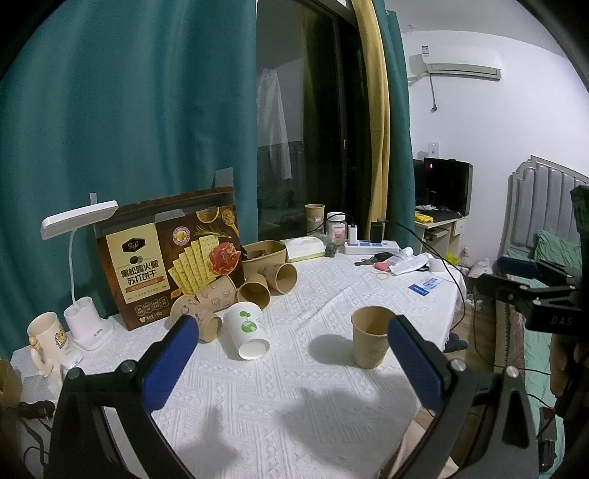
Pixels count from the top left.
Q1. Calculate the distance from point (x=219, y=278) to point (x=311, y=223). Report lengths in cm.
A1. 43.7 cm

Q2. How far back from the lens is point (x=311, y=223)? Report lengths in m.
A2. 0.819 m

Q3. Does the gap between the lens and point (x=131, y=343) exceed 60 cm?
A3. no

